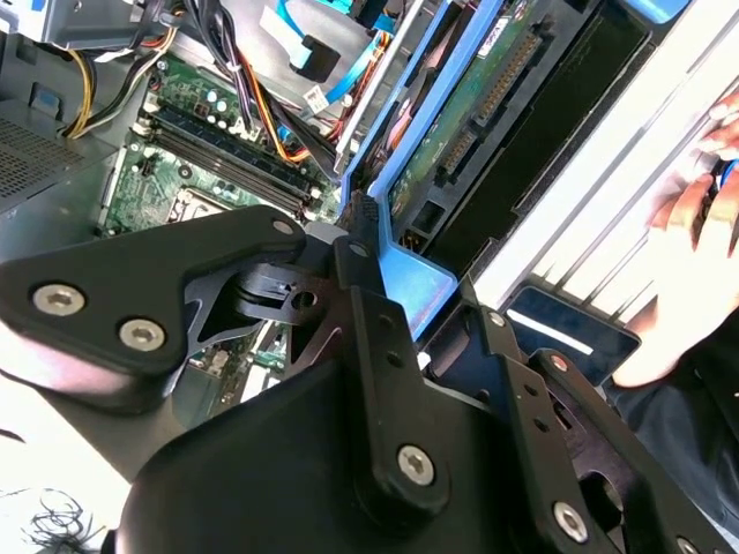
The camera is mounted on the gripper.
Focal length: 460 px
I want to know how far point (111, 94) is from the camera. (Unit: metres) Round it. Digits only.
0.37
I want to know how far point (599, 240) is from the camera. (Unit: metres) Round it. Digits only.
0.45
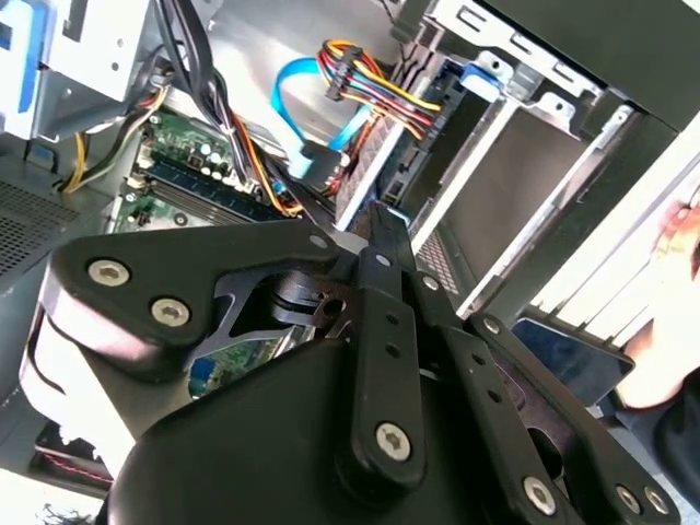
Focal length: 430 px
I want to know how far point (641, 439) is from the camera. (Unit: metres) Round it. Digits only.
0.55
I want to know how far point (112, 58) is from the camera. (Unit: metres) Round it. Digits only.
0.18
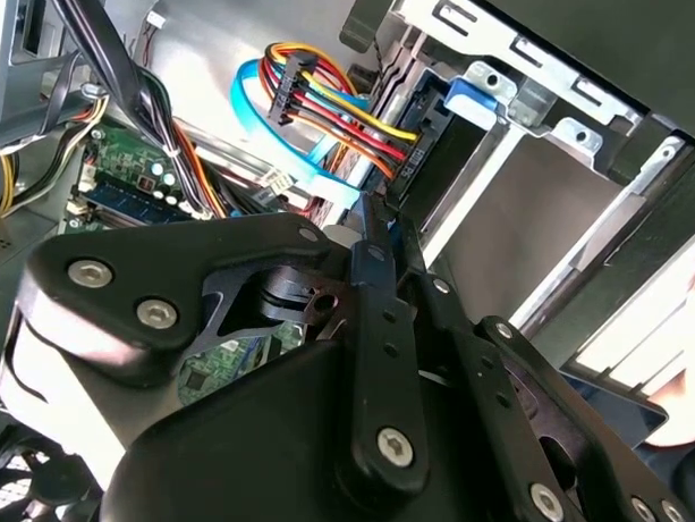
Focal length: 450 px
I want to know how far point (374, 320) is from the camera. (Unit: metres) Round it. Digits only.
0.09
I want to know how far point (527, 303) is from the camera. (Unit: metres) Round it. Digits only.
0.17
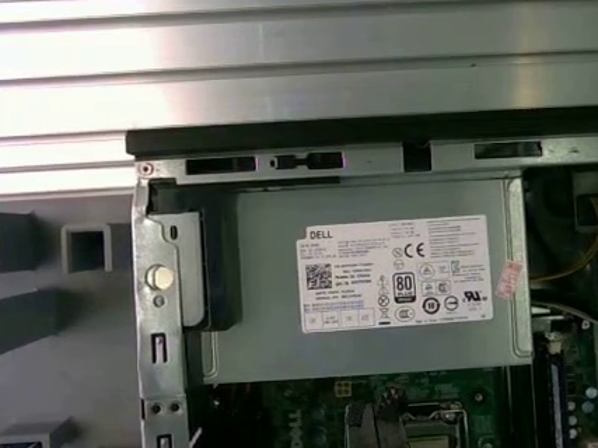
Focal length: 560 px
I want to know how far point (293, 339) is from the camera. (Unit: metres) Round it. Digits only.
0.22
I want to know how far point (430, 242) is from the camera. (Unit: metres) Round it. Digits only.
0.22
